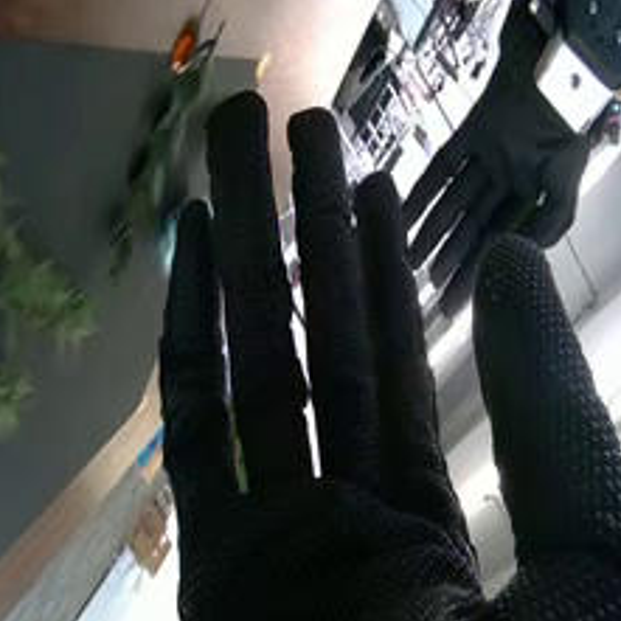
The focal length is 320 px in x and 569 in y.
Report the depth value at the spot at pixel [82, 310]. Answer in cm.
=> ~20.2 cm.
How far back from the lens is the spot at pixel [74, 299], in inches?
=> ~7.4 in.
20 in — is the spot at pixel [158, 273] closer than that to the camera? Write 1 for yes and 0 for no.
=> 1
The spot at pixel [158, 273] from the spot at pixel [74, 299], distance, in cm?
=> ~8.2 cm.
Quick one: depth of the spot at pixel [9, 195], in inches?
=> ~4.8 in.
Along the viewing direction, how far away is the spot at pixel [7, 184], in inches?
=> ~4.7 in.
